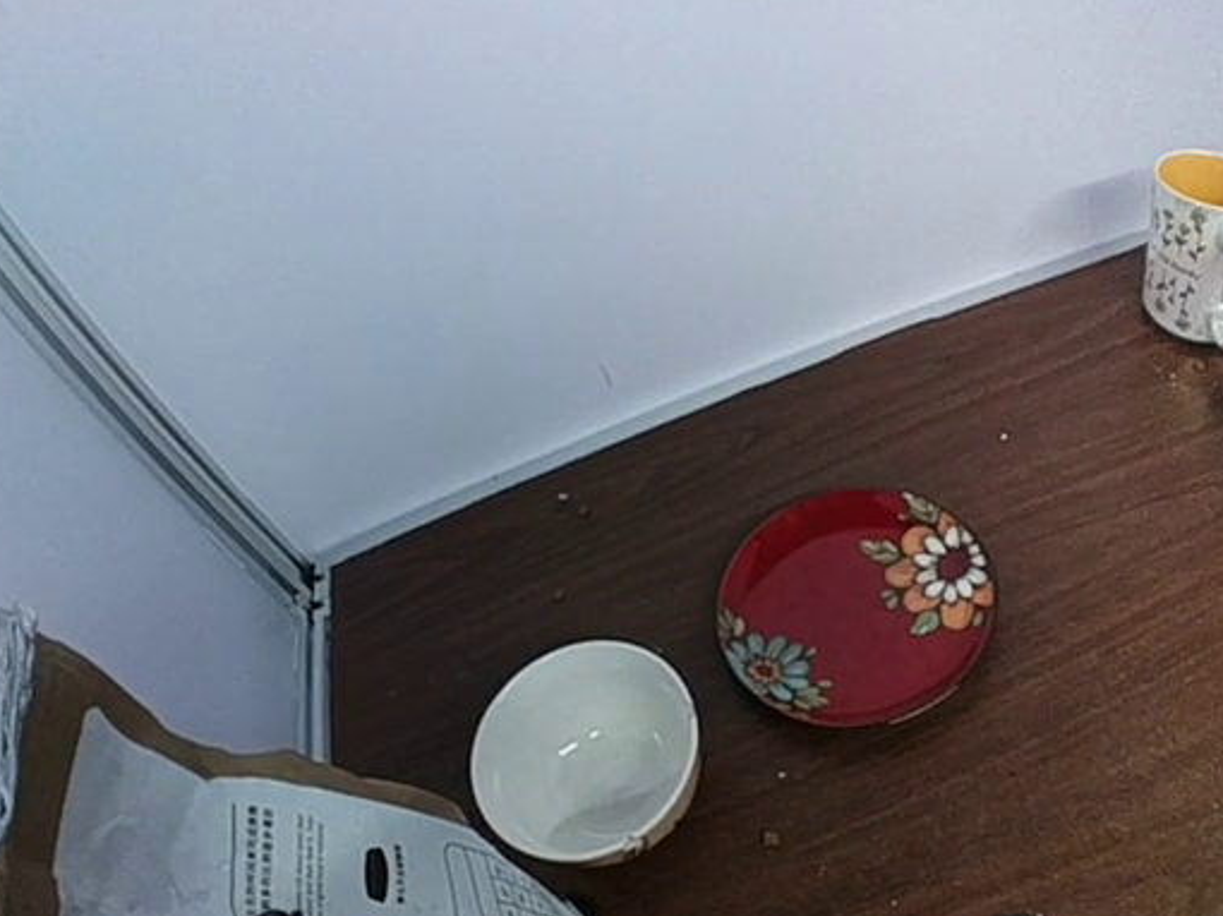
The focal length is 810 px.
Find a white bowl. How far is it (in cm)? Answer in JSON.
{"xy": [586, 746], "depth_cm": 42.3}
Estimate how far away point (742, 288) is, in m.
0.56
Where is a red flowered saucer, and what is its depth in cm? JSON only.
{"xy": [859, 600], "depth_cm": 44.5}
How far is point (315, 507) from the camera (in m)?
0.62
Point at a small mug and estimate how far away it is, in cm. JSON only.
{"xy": [1209, 207], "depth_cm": 39.4}
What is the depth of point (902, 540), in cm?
45.9
